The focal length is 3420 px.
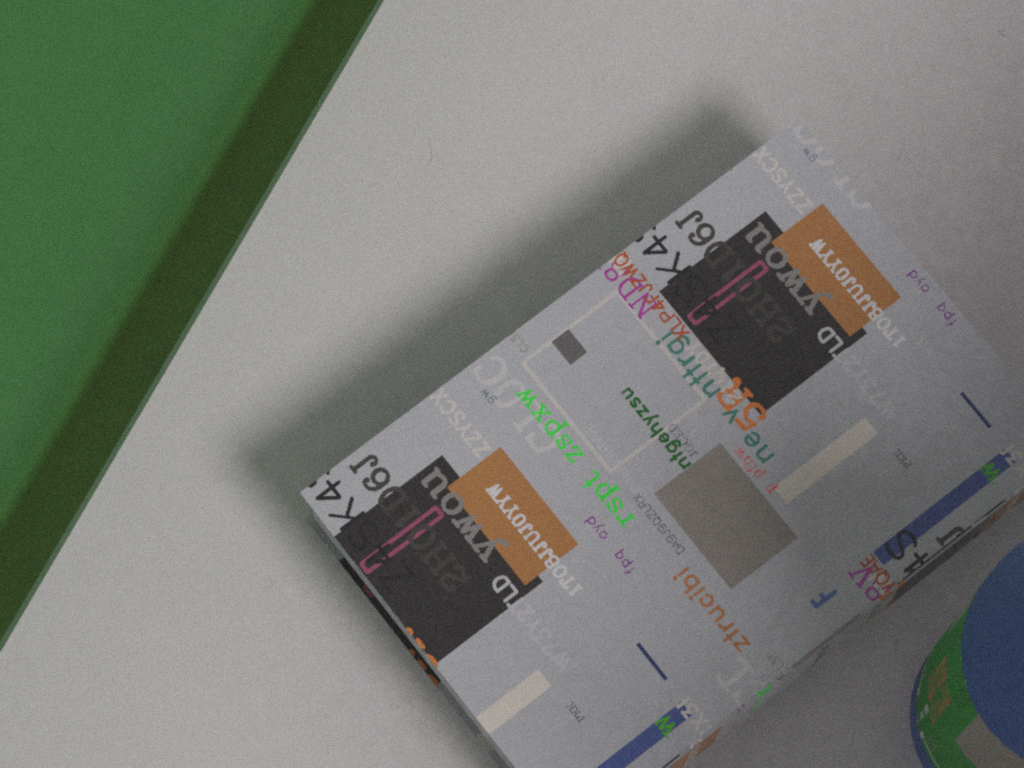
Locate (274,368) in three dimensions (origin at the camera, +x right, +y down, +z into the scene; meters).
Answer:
(-0.066, -0.004, 0.956)

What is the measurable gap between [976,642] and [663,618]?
112 millimetres

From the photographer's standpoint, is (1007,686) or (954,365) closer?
(1007,686)

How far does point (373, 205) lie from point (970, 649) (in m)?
0.239

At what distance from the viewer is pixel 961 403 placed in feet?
3.022

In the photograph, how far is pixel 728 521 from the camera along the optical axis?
0.912 metres

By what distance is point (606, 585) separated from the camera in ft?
2.977

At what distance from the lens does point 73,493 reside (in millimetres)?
1039

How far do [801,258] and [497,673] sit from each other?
14.1cm

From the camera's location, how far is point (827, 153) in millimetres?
938

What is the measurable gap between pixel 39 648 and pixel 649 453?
176 millimetres

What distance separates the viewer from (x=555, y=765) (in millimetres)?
895

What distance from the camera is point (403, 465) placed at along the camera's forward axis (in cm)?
91.5

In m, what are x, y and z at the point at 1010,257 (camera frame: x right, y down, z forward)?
(0.141, -0.036, 0.967)

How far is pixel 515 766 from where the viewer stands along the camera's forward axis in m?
0.895

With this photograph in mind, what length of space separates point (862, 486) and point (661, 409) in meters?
0.058

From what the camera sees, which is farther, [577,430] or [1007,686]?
[577,430]

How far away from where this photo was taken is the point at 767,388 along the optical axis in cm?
92.2

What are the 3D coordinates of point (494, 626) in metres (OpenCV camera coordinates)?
(-0.005, 0.064, 0.904)

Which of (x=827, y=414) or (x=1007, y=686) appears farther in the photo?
(x=827, y=414)

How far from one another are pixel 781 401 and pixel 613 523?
5.7cm
